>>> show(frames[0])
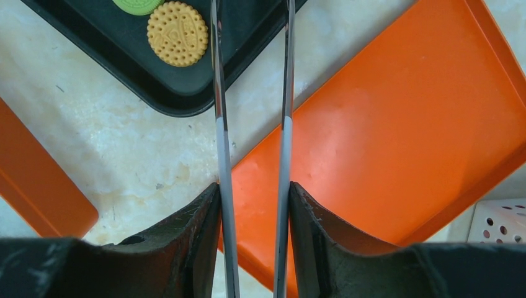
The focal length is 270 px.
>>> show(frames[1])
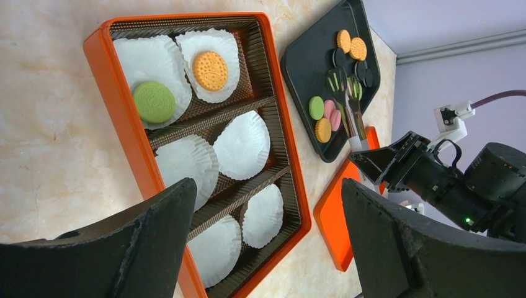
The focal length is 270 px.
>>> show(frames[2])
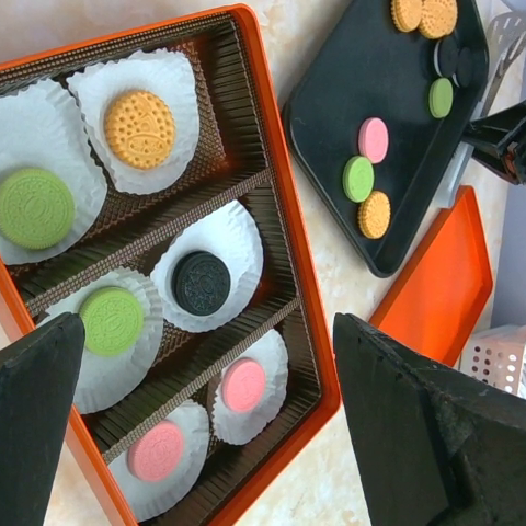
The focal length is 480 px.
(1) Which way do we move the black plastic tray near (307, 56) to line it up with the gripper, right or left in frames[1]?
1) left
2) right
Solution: 1) left
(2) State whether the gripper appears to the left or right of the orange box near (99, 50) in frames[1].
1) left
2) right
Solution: 2) right
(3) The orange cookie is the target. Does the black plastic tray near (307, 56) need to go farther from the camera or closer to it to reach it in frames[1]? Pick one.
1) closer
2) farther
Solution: 1) closer
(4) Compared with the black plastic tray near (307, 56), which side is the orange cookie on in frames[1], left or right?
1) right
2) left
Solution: 2) left
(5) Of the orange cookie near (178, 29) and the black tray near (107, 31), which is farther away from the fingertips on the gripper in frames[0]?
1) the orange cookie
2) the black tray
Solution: 2) the black tray
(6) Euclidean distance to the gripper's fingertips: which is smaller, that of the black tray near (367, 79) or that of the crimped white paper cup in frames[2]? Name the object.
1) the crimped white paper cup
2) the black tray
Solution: 1) the crimped white paper cup
